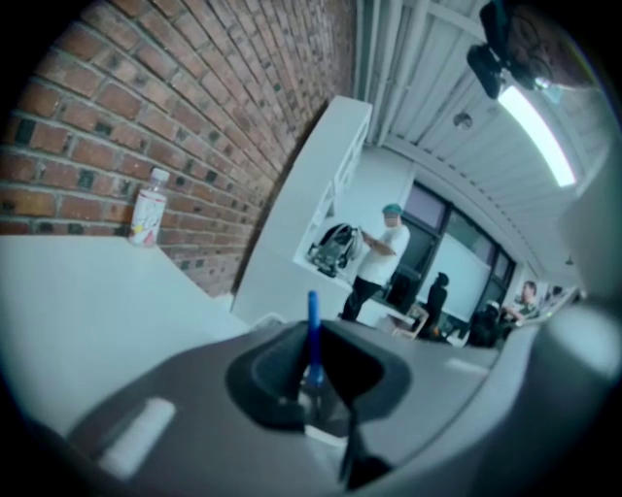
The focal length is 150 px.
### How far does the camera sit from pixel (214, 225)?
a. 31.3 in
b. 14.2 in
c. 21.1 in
c. 21.1 in

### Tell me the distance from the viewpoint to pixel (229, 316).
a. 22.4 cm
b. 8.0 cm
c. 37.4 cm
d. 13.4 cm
a. 22.4 cm

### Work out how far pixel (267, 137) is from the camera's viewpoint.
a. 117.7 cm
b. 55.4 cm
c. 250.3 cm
b. 55.4 cm

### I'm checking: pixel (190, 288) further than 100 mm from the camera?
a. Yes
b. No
a. Yes

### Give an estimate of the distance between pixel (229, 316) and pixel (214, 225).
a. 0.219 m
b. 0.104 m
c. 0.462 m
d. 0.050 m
c. 0.462 m

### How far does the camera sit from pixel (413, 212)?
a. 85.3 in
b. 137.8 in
a. 85.3 in

